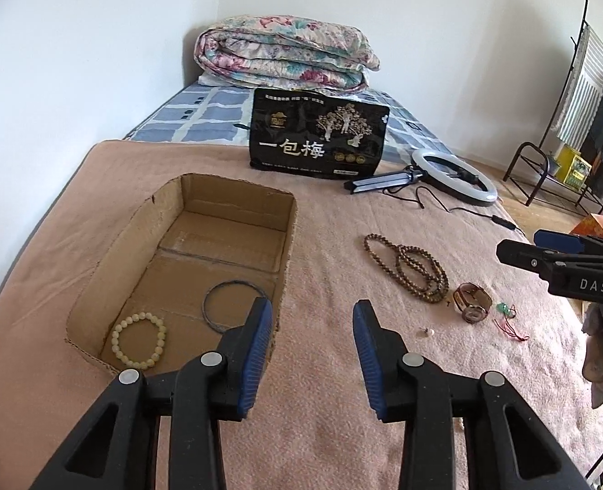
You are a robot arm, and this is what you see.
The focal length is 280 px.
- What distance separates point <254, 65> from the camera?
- 90.6cm from the camera.
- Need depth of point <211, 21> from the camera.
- I'd say 101.2cm.
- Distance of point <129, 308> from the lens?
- The depth is 25.0cm.
